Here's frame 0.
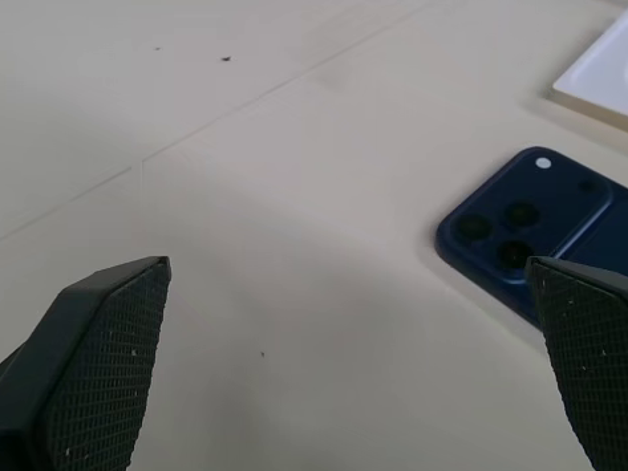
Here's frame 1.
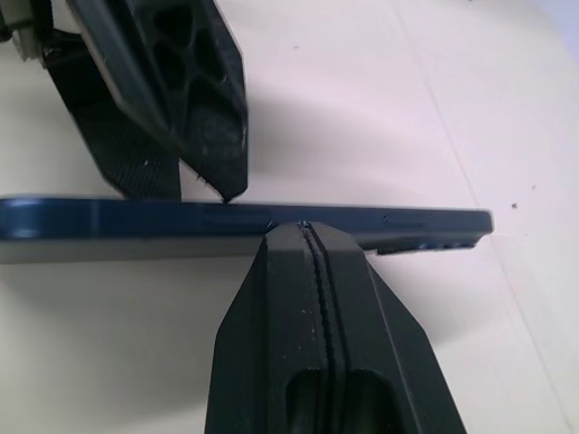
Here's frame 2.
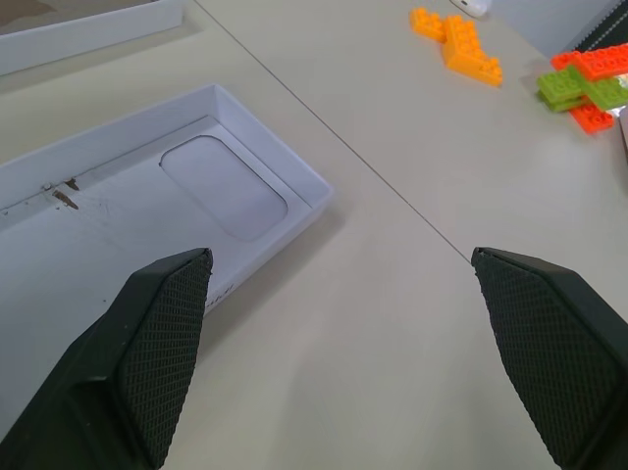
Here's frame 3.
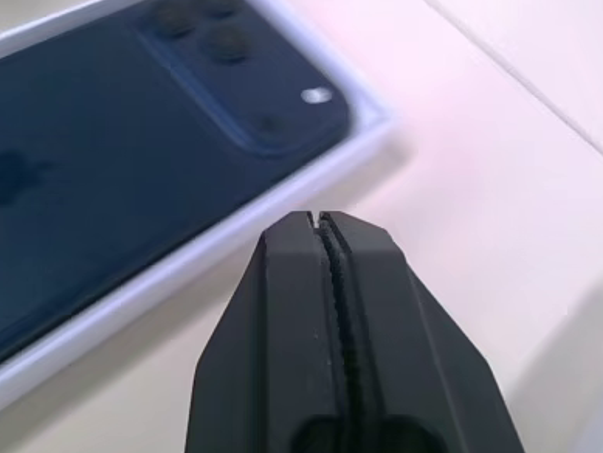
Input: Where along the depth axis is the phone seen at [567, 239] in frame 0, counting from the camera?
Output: 19.3 cm.
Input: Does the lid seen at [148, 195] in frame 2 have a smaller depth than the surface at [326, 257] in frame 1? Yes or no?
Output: No.
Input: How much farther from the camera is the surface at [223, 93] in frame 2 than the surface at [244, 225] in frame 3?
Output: 5.9 cm.
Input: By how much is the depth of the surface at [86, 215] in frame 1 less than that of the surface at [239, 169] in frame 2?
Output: 13.9 cm.
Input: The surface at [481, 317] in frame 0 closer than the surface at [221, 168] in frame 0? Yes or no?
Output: Yes.
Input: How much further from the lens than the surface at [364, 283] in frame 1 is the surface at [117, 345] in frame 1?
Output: 5.9 cm.
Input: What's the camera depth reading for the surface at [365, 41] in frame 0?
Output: 28.8 cm.
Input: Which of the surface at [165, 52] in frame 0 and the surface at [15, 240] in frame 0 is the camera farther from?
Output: The surface at [165, 52] in frame 0.
